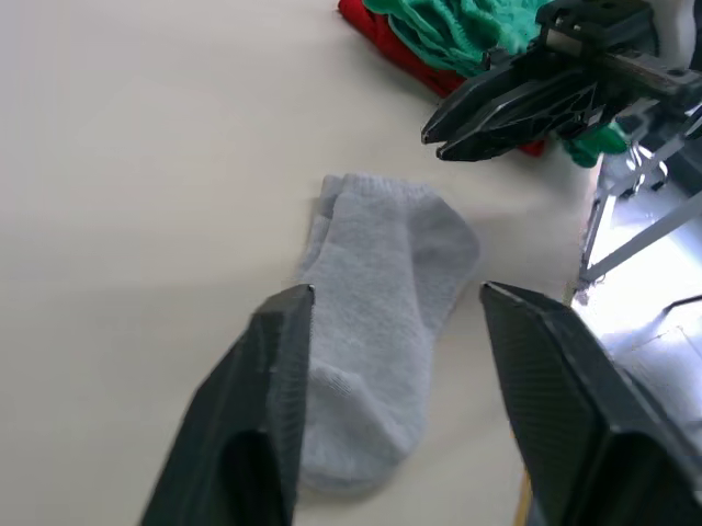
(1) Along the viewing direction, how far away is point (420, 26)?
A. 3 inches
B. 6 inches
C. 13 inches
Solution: C
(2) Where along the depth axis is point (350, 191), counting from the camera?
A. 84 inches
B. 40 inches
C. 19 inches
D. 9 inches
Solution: D
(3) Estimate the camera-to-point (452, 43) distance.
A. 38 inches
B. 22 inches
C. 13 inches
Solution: C
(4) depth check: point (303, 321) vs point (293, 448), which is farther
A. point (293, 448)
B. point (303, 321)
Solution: B
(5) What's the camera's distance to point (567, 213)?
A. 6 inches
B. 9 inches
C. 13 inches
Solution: C
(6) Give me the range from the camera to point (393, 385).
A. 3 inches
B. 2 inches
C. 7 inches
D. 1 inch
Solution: C
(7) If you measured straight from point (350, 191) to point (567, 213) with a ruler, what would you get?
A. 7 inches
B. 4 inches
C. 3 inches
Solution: A
